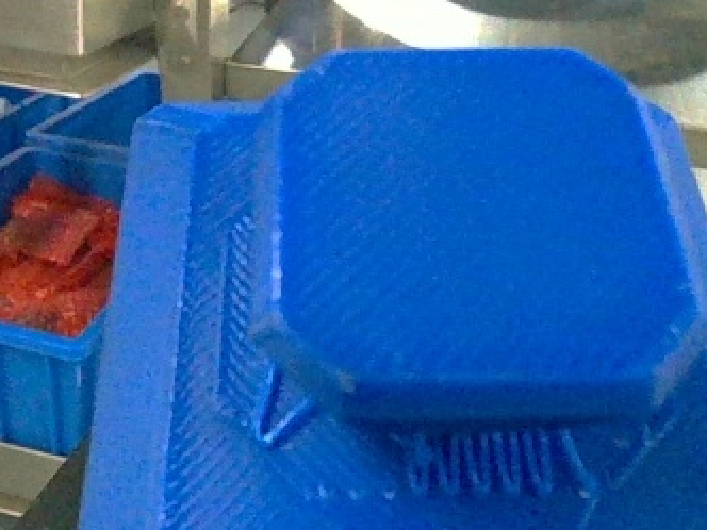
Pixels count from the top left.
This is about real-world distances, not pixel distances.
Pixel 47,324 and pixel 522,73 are 101 centimetres apart.
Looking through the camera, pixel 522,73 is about 7 centimetres away.
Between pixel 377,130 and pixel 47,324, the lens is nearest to pixel 377,130.
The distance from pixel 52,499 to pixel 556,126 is 5 centimetres.
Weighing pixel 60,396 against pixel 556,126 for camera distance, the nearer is pixel 556,126.
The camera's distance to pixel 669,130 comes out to 7 centimetres.
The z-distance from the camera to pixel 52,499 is 8 centimetres.
